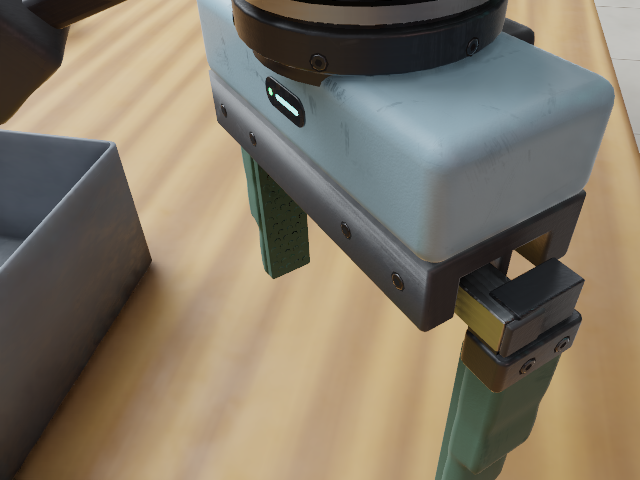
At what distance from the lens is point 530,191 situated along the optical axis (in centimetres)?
11.7

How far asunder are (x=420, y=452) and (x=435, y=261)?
0.716ft

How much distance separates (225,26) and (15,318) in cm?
20.2

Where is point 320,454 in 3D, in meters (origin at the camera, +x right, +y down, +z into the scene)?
(0.000, 0.112, 0.305)

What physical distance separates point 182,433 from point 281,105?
23.1 cm

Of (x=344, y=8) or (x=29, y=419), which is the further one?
(x=29, y=419)

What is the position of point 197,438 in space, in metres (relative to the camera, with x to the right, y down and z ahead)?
(-0.066, 0.107, 0.314)

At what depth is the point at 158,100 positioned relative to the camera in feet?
1.964

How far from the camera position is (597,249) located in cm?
41.3

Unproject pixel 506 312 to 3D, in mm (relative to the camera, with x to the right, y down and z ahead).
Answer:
(39, 15, 120)

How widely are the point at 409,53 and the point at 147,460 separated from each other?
26.8 centimetres

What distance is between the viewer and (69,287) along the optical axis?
32.5cm

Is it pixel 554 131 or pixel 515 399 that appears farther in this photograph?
pixel 515 399

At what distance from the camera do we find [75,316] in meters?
0.334

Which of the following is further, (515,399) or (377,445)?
(377,445)

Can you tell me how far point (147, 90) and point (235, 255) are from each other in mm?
285

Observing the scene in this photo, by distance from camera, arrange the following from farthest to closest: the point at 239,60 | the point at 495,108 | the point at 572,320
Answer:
1. the point at 239,60
2. the point at 572,320
3. the point at 495,108

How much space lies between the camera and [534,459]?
0.299m

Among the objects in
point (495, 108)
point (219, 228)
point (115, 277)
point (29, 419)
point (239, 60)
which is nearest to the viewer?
point (495, 108)

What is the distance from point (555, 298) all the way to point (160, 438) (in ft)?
0.834

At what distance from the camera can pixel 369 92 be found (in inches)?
4.51

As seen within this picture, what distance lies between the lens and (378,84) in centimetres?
11.6

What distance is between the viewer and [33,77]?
11.3cm
